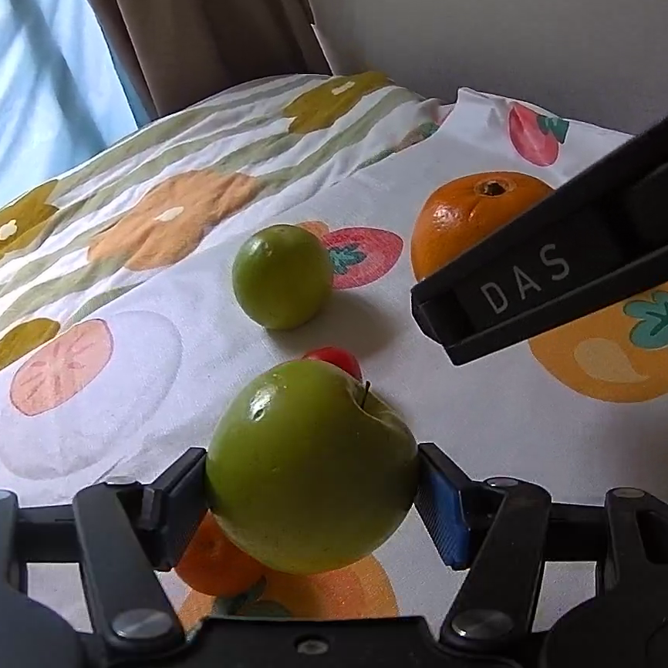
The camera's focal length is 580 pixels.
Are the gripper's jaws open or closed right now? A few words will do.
Partly open, gripping a fruit

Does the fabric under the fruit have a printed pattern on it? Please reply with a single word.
Yes

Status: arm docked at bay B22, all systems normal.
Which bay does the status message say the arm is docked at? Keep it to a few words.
Bay B22

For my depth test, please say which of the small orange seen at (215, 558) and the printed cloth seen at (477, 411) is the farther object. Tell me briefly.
The printed cloth.

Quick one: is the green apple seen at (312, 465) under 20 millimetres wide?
No

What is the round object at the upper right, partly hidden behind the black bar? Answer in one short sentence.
It is an orange.

